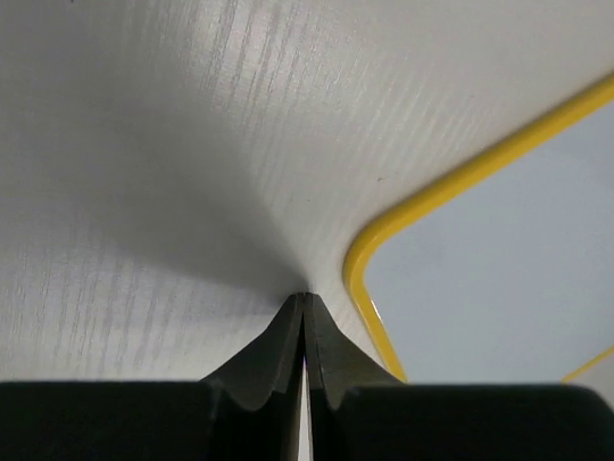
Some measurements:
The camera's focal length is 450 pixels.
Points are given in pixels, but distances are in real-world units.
direct distance the point at (146, 239)–the point at (314, 283) = 0.056m
the point at (558, 96) z-depth = 0.142m
depth reading for the point at (314, 283) = 0.145m
the point at (146, 239) camera depth = 0.114m
distance from camera to the point at (140, 101) = 0.096m
depth at the point at (125, 77) = 0.092m
the point at (125, 77) / the point at (140, 101) distance = 0.006m
the point at (13, 114) distance from lens = 0.088m
